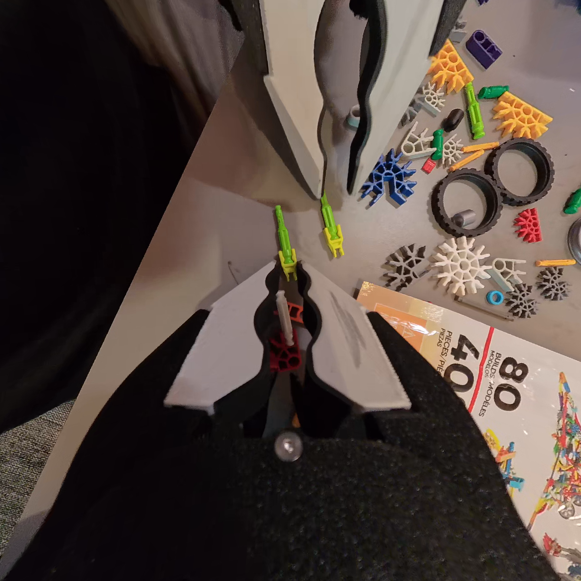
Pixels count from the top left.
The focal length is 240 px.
How far off is the surface at (267, 279) from whoever took this picture, in centimetres? Answer in JSON.
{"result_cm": 11.6}
Can you tell me whether the surface at (170, 44) or the surface at (28, 197) is closer to the camera? Answer in JSON.
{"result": "surface at (28, 197)"}
What's the depth to the surface at (469, 11), in centimetres? Answer in JSON.
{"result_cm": 17.0}
What is the depth value of the surface at (57, 11), in centimetres? Answer in JSON.
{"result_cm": 12.5}
Report the depth value at the surface at (561, 527). (Unit: centimetres) Answer in JSON.
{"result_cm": 15.2}
Please tell me the depth of the surface at (243, 244) as seen from the camera. (Unit: centimetres) Answer in JSON.
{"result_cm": 15.3}
